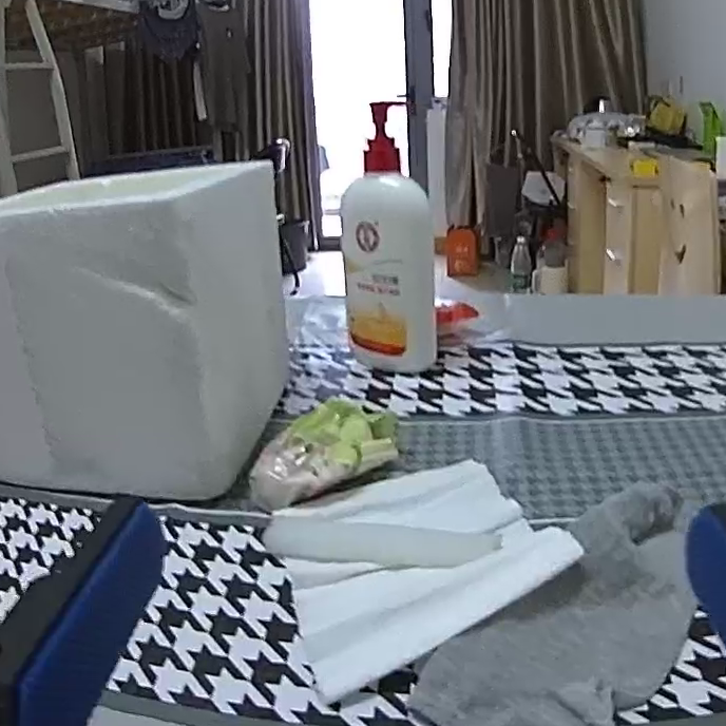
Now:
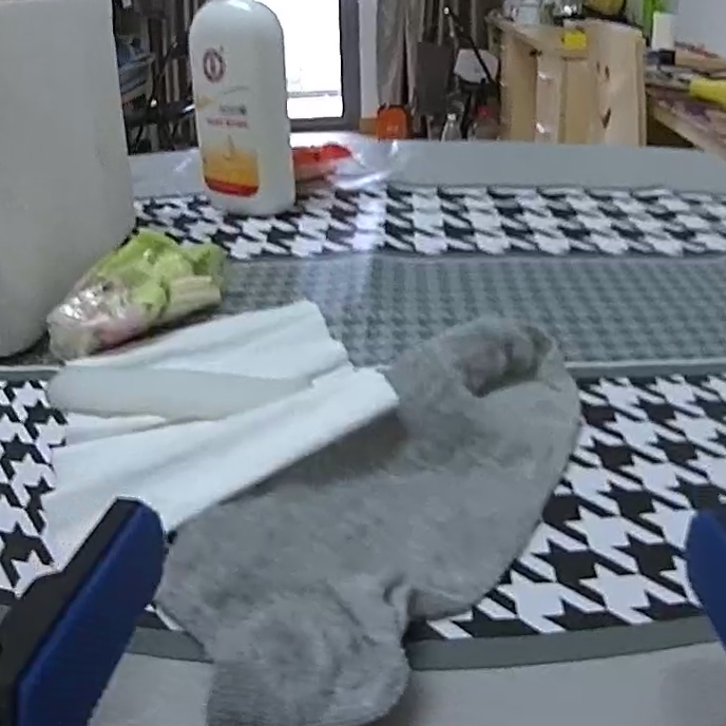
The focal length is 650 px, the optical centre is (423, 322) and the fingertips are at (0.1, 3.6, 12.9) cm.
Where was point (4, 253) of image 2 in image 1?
[211, 415]
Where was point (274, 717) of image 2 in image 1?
out of view
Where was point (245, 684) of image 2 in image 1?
out of view
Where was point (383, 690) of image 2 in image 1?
out of view
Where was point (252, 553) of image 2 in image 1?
[488, 671]
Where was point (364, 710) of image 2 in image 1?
out of view
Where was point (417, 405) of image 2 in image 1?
[593, 556]
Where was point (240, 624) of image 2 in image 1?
[486, 723]
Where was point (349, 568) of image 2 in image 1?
[563, 678]
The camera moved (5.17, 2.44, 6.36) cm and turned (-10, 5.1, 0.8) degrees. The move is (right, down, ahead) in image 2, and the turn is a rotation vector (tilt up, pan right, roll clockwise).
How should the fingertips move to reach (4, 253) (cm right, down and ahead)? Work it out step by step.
Same point in image 1: (211, 415)
Lens distortion: too large to triangulate
Estimated depth ≈ 24.1 cm
Right of the camera ≈ -18.4 cm
Down from the camera ≈ -3.0 cm
Offset = (right, down, depth) − fingertips = (-18.4, -3.0, 24.1) − (0.1, 3.6, 12.9) = (-18.5, -6.6, 11.2) cm
Would closing now pinch that exact spot? no
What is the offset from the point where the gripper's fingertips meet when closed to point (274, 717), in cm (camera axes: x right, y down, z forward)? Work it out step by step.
Same point in image 1: out of view, so can't triangulate
Estimated depth ≈ 11.3 cm
Right of the camera ≈ -3.1 cm
Down from the camera ≈ 8.1 cm
Offset = (right, down, depth) − fingertips = (-3.1, 8.1, 11.3) − (0.1, 3.6, 12.9) = (-3.2, 4.5, -1.6) cm
Would closing now pinch that exact spot? no
